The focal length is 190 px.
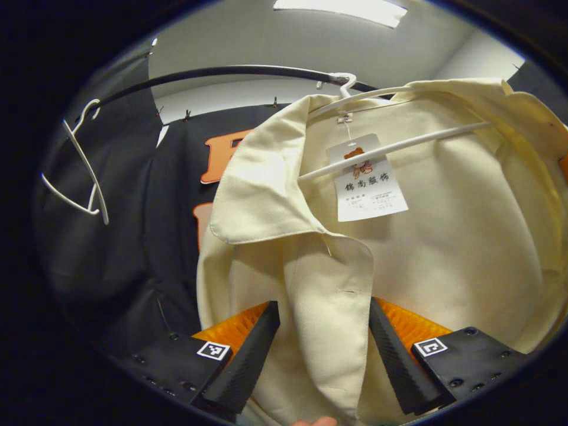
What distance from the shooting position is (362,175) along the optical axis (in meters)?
0.130

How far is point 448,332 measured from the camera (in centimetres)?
5.1

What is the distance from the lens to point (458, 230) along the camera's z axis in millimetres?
83

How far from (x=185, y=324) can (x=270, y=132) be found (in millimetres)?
813

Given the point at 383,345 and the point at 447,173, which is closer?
the point at 383,345

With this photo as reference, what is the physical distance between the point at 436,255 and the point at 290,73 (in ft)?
0.938

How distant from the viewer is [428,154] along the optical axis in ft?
0.355

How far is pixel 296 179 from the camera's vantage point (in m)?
0.139

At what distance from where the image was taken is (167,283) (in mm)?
598

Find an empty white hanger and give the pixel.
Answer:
[81, 171]

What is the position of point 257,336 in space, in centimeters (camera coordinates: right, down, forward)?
(-2.0, 7.9, 8.6)

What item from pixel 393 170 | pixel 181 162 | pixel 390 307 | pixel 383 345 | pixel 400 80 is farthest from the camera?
pixel 400 80

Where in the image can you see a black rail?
(208, 72)

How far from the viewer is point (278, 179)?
0.131 metres

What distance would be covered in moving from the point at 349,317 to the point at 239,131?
38.49 inches

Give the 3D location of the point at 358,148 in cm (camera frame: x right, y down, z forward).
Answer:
(6.0, -6.2, 14.1)

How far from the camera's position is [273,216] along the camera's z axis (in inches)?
4.64

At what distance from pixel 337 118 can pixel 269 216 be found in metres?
0.146

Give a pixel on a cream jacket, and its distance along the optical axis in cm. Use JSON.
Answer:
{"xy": [428, 248], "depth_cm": 9.4}

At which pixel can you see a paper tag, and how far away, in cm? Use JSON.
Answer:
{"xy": [364, 184], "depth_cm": 12.6}

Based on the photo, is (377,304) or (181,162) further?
(181,162)
